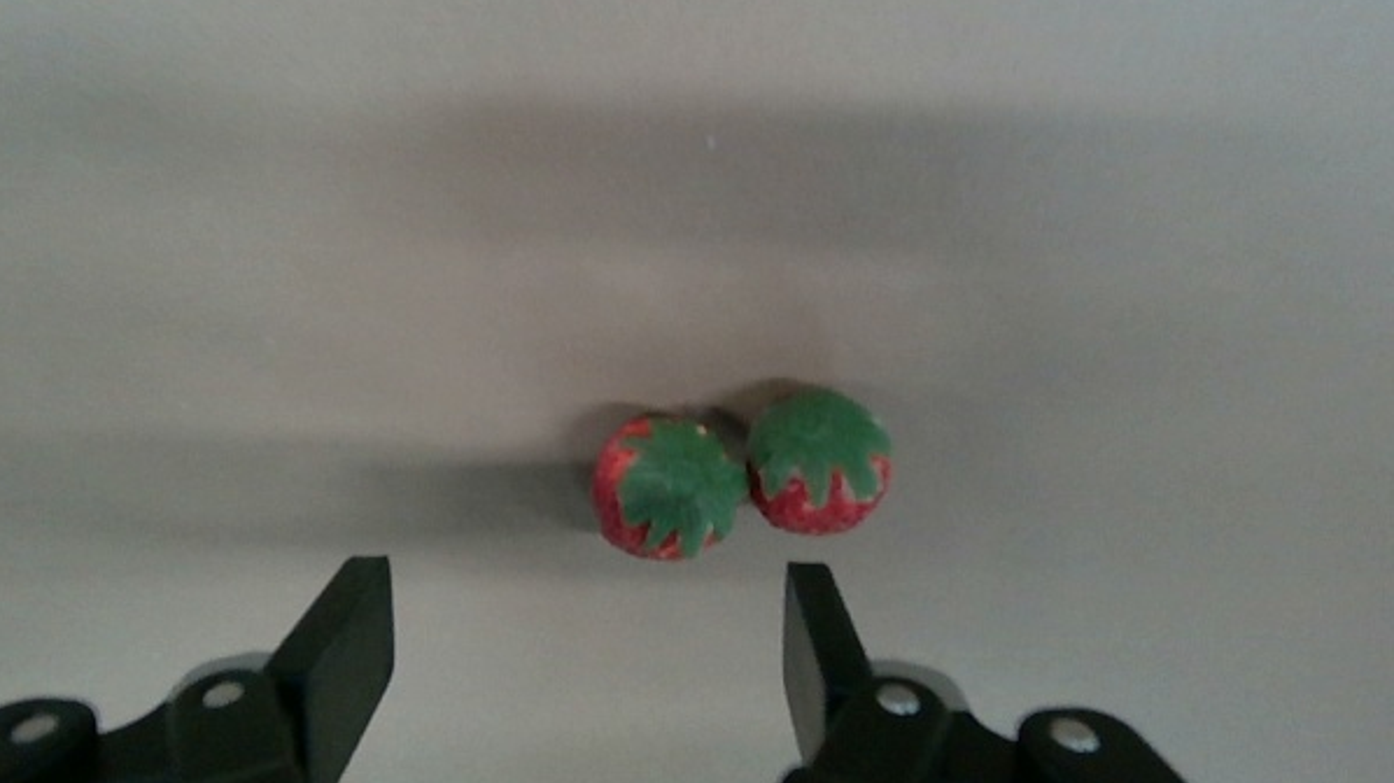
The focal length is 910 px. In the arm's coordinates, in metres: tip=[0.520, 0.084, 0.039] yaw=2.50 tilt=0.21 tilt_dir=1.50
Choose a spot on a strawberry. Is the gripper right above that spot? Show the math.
Strawberry: at (665, 485)
Going straight down, the gripper lands at: (583, 487)
Offset right in the image ≈ 0.016 m
Offset up in the image ≈ 0.010 m
Image right, in the arm's axes = (cos(yaw), sin(yaw)) = (cos(2.50), sin(2.50)) = (-0.801, 0.598)
Image up, in the arm's axes = (-sin(yaw), cos(yaw)) = (-0.598, -0.801)
Move = offset right · image right + offset up · image up = 0.016 · (-0.801, 0.598) + 0.010 · (-0.598, -0.801) = (-0.019, 0.002) m
New position = tip + move = (0.520, 0.084) + (-0.019, 0.002) = (0.501, 0.086) m
Distance to move = √((-0.019)² + 0.002²) = 0.019 m
Lined up (within 0.02 m)? 0.019 < 0.02, so yes
